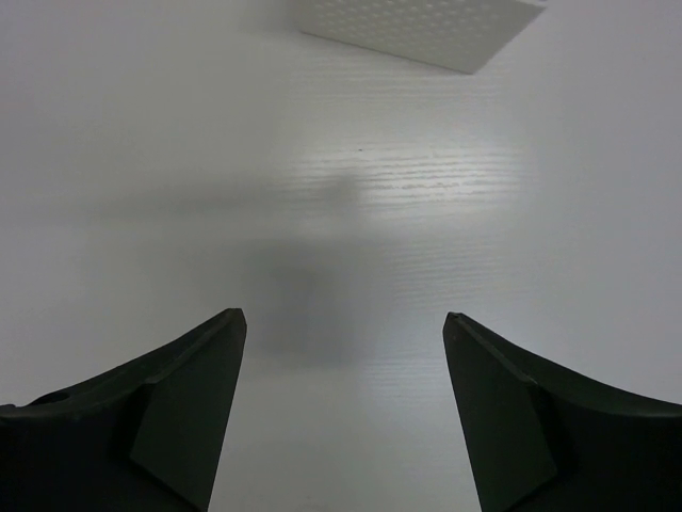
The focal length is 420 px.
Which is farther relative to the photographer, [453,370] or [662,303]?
[662,303]

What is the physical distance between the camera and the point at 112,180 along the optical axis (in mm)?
276

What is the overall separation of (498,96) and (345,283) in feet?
0.519

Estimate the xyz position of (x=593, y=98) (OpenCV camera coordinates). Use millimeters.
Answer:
(160, -106, 272)

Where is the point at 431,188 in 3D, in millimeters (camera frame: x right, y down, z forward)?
(55, -49, 280)

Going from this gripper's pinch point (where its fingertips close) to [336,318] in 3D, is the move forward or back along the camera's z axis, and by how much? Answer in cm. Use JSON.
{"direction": "forward", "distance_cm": 14.4}

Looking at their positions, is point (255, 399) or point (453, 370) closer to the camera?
point (453, 370)

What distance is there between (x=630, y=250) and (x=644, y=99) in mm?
100

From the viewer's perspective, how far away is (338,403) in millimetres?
303

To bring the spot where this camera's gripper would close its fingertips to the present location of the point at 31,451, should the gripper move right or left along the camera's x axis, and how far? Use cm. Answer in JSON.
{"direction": "left", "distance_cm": 3.6}

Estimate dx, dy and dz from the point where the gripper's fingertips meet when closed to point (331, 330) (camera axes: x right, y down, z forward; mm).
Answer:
(-9, 27, 145)

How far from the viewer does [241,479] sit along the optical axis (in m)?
0.312

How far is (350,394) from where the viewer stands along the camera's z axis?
0.302 metres

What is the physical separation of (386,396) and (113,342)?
0.197 meters

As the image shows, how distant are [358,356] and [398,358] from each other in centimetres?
2.8

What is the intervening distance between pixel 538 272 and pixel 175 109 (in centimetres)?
26.7

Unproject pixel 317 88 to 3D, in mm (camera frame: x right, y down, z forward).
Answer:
(-20, -111, 268)

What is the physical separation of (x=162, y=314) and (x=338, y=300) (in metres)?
0.123

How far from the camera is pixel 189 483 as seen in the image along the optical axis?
99 mm

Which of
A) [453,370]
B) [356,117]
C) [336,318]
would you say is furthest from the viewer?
[336,318]

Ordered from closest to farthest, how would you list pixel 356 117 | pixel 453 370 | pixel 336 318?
pixel 453 370 → pixel 356 117 → pixel 336 318

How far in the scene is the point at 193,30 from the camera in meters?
0.262

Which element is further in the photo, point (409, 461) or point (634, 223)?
point (409, 461)

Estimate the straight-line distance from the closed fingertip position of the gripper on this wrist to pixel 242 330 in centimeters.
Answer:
3.5

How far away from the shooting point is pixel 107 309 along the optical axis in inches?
11.40

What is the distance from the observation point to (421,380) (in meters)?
0.301

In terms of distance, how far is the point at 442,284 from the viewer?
29.0 cm
